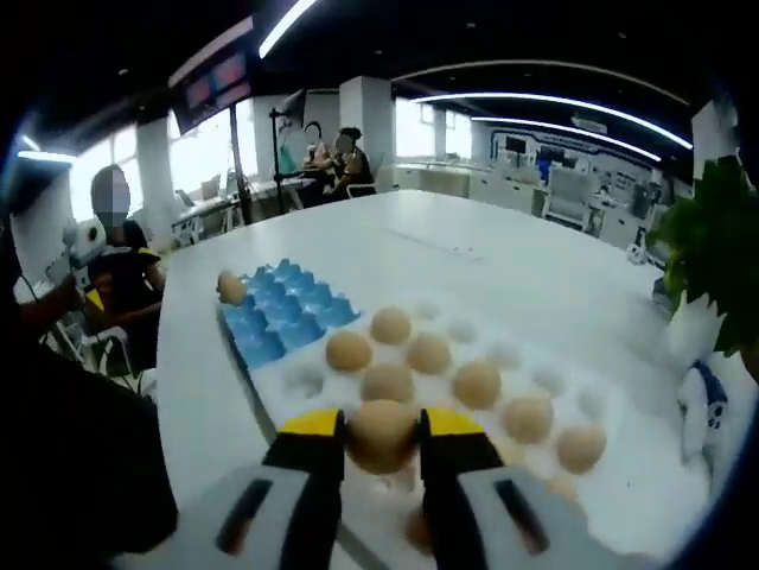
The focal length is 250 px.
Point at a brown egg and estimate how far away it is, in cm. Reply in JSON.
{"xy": [349, 350], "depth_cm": 20.9}
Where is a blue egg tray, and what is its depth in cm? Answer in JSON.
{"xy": [288, 309], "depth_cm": 30.1}
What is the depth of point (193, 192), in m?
3.122
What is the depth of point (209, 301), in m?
0.379
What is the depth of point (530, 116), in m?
4.656
